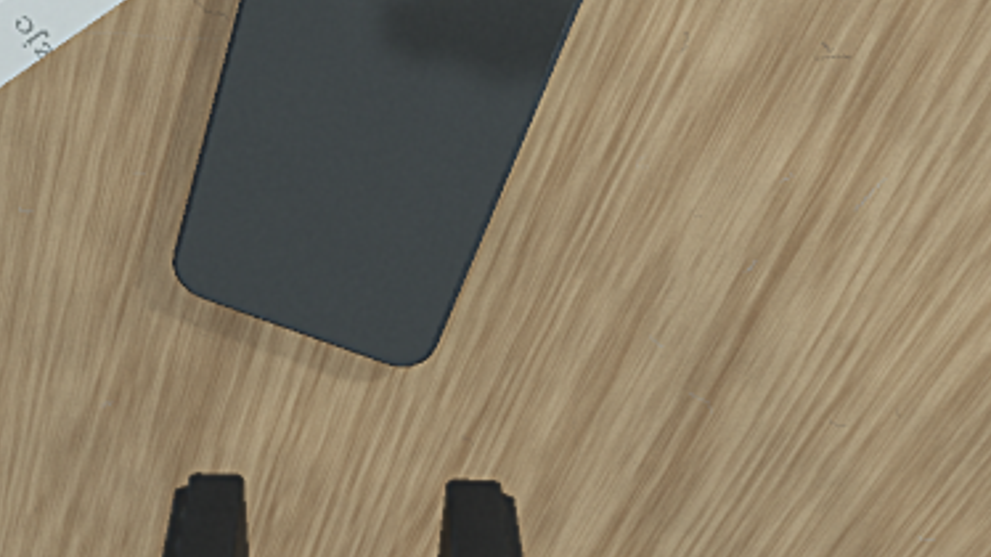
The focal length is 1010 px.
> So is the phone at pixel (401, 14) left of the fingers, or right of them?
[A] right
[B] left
[A]
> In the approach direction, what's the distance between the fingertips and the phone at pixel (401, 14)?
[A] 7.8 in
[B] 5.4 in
[B]
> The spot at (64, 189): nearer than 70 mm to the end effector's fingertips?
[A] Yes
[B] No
[B]
